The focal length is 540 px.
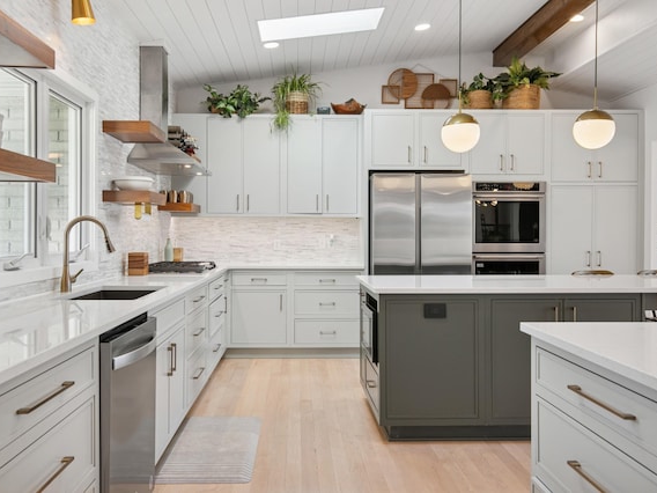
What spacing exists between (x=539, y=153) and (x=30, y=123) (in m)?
4.47

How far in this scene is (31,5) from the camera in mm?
2608

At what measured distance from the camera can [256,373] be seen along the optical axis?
4.83m

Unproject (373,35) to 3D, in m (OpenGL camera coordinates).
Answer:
(0.40, 1.91, -4.93)

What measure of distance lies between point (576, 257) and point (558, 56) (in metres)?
2.07

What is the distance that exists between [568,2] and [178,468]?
4.20m

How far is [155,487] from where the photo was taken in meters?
2.63

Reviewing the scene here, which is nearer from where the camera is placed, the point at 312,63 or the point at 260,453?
the point at 260,453

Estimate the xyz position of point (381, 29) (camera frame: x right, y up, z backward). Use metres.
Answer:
(0.47, 1.92, -4.81)

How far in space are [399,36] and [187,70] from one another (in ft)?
6.66

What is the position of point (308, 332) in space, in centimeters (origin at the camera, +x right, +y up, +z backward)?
(-20, -86, -542)

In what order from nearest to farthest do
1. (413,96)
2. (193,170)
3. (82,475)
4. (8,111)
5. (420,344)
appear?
(82,475) < (8,111) < (420,344) < (193,170) < (413,96)

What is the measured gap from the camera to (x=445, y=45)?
5.52 m

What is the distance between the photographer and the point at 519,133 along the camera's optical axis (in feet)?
17.7

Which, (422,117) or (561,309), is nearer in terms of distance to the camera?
(561,309)

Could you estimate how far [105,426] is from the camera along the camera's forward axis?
1.88 metres

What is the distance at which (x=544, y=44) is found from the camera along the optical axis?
5.51 meters

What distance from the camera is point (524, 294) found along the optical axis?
3210mm

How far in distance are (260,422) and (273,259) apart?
2.66m

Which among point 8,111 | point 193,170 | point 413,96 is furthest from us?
point 413,96

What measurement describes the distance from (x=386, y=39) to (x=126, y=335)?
4020 mm

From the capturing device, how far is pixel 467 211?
5.19 m

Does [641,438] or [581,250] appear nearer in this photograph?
[641,438]
